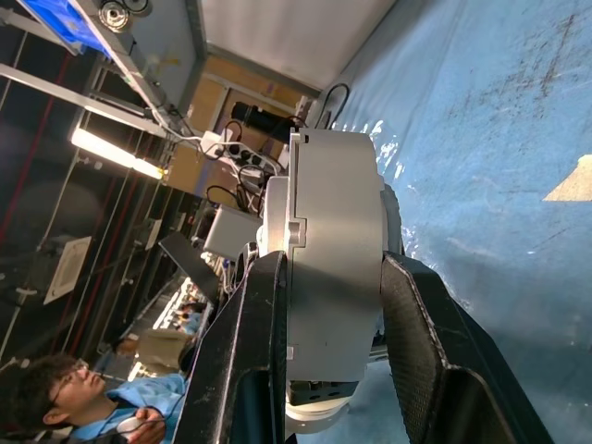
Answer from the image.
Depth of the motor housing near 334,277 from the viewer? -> about 9.5 cm
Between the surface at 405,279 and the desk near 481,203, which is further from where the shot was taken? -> the desk near 481,203
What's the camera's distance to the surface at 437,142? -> about 31.9 cm
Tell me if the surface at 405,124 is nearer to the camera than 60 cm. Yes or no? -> yes
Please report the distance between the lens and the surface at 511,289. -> about 18.1 cm
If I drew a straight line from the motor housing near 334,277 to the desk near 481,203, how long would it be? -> about 17.5 cm
